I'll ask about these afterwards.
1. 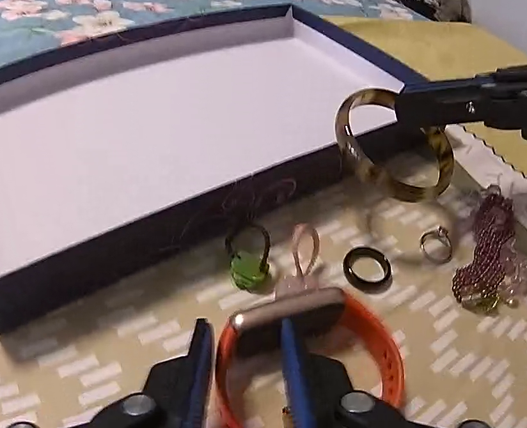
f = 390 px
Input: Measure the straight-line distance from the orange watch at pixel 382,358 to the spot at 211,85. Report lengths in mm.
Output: 213 mm
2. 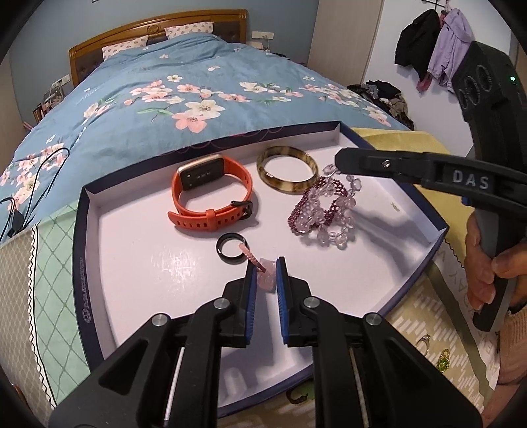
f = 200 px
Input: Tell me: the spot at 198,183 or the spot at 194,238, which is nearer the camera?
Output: The spot at 194,238
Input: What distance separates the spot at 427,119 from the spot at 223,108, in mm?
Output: 1586 mm
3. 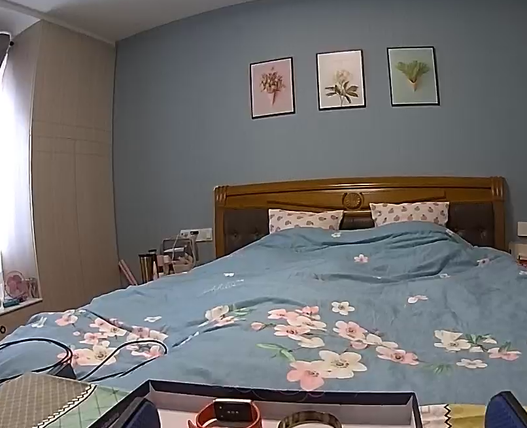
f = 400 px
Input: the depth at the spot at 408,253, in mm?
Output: 1797 mm
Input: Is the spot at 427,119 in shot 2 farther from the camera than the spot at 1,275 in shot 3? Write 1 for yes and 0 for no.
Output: 0
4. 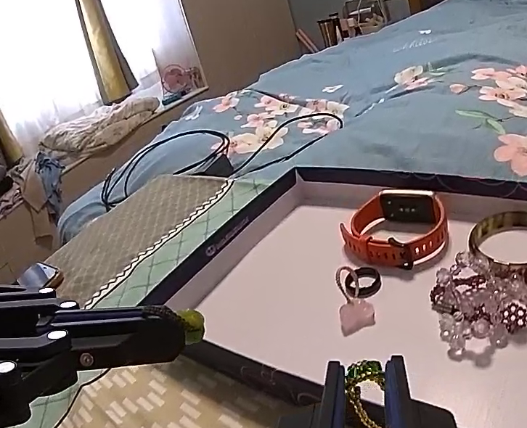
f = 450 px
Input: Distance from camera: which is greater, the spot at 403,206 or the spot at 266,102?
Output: The spot at 266,102
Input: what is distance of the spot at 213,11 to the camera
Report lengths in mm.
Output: 2512 mm
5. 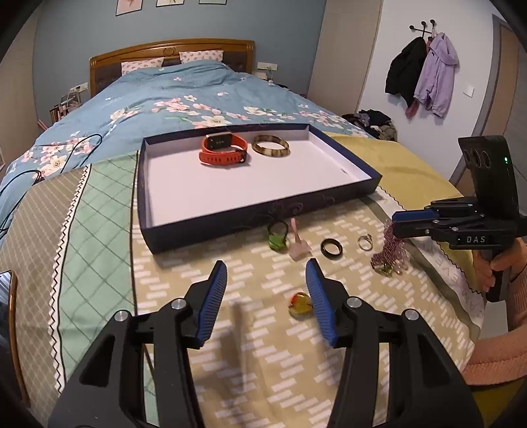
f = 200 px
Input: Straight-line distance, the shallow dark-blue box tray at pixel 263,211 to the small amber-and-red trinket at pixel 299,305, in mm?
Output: 87 mm
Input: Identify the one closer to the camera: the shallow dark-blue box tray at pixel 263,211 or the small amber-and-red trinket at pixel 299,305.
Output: The small amber-and-red trinket
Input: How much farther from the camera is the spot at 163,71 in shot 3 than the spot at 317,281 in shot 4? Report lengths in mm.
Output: 2648 mm
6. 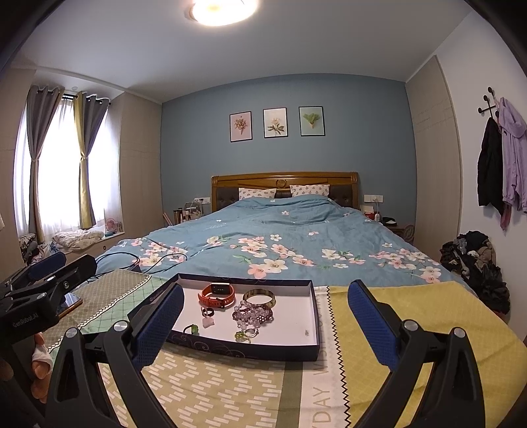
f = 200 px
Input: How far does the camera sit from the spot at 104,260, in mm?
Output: 779 mm
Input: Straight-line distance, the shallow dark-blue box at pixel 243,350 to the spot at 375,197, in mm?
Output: 2484 mm
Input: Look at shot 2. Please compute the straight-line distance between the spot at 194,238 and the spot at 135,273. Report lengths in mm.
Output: 54 mm
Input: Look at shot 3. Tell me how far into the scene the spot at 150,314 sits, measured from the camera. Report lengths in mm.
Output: 1235 mm
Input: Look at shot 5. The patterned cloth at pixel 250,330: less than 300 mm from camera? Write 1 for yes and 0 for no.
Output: 1
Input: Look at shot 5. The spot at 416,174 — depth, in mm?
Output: 367 mm
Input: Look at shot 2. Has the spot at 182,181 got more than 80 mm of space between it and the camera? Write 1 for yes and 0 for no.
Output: 1
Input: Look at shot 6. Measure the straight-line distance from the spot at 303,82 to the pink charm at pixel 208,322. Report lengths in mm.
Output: 2804 mm
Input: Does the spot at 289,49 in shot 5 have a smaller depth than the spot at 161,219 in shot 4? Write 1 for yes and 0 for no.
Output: 0
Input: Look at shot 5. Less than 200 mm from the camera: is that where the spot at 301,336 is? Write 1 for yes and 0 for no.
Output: 1
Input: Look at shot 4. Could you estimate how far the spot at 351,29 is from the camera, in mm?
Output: 2419 mm
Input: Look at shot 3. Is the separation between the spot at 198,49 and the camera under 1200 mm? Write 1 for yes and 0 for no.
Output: 0
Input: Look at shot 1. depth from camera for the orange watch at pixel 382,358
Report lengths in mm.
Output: 141 mm
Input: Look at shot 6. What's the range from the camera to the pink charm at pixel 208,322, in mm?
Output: 306 mm
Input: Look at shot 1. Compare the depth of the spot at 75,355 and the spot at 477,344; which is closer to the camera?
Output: The spot at 75,355
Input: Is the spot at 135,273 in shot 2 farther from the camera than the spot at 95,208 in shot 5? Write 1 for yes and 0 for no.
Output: 0
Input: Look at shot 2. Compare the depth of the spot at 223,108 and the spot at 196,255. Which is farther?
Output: The spot at 223,108
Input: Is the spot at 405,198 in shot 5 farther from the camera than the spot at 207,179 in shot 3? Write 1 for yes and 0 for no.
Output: 0
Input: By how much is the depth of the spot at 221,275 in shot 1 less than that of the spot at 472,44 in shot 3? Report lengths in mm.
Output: 1998 mm
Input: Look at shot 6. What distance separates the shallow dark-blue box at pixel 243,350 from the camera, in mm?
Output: 227 mm
